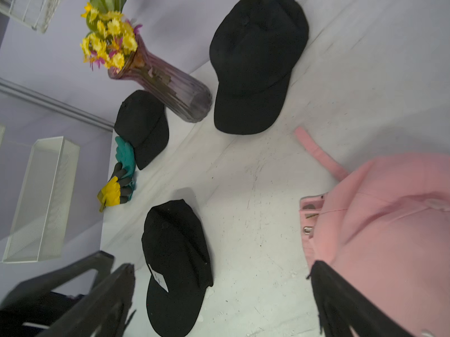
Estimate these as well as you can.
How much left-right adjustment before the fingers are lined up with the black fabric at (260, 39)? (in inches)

2.6 right

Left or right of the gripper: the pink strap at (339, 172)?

right

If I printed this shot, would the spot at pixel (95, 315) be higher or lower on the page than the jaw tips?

lower

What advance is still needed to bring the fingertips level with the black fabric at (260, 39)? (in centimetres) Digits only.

32.7

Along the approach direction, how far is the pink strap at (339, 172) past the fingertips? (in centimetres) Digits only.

19.4

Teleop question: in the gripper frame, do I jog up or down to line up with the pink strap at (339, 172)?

down

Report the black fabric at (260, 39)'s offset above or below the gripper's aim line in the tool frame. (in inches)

4.9 up

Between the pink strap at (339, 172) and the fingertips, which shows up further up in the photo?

the pink strap at (339, 172)

